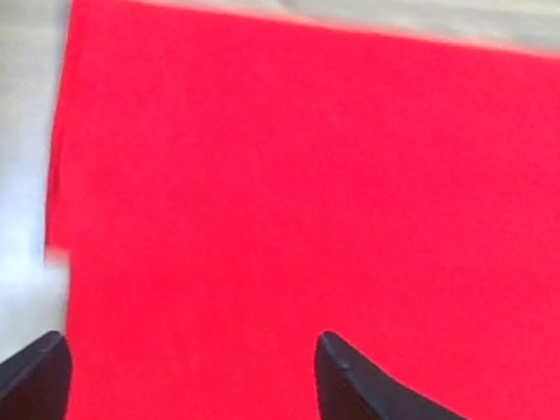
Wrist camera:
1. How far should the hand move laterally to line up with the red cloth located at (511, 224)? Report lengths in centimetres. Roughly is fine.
14 centimetres right, more or less.
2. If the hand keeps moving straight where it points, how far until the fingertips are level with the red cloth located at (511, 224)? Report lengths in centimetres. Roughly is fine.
13 centimetres along the approach axis.
